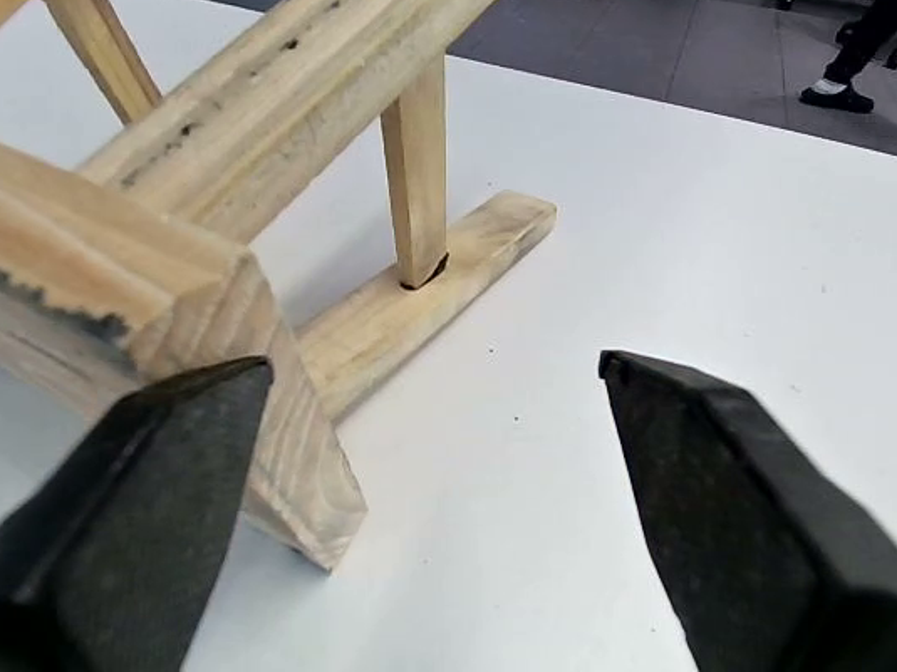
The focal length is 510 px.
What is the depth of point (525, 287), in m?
0.261
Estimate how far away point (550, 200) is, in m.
0.312
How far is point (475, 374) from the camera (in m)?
0.225
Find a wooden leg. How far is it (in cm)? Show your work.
Location: (81, 9)
Opposite edges: (78, 56), (123, 30)
Apparent span = sqrt((123 - 78)^2 + (56 - 30)^2) = 52 px
Actual span ≈ 2.5 cm
Distance = focal length * actual span / apparent span = 510 * 2.5 / 52 = 24.5 cm
